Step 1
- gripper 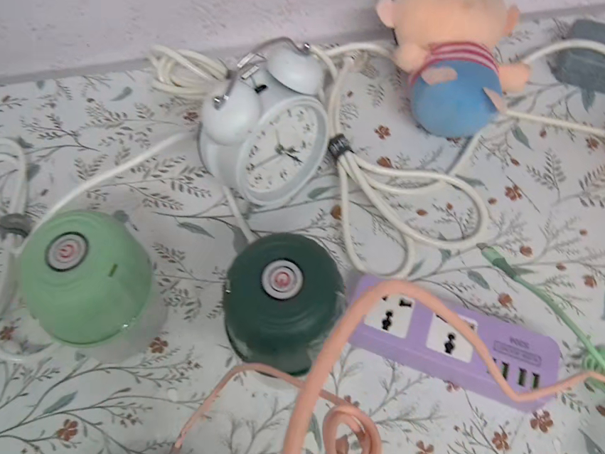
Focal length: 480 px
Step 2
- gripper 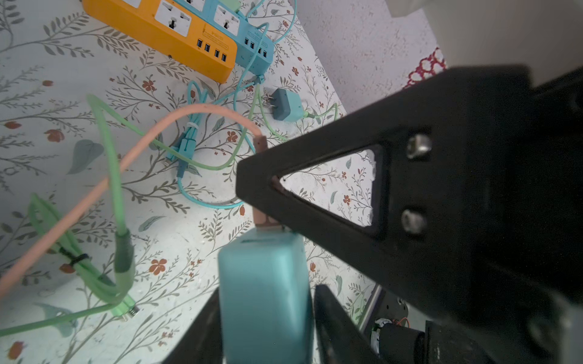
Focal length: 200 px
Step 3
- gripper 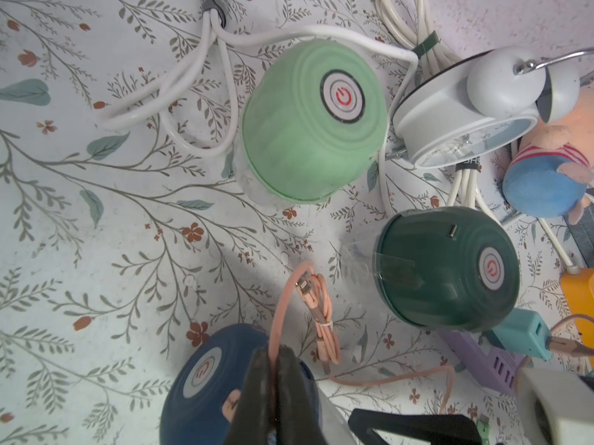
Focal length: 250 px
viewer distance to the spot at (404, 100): 9.6 in.
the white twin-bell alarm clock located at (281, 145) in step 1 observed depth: 15.5 in.
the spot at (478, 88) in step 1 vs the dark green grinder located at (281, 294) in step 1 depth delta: 5.2 in.
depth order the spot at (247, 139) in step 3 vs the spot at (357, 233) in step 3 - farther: The spot at (357, 233) in step 3.
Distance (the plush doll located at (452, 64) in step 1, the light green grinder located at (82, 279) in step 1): 14.2 in.
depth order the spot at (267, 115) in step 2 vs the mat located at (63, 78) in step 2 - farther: The spot at (267, 115) in step 2.
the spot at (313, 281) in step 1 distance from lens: 12.1 in.
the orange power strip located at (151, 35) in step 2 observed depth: 8.8 in.
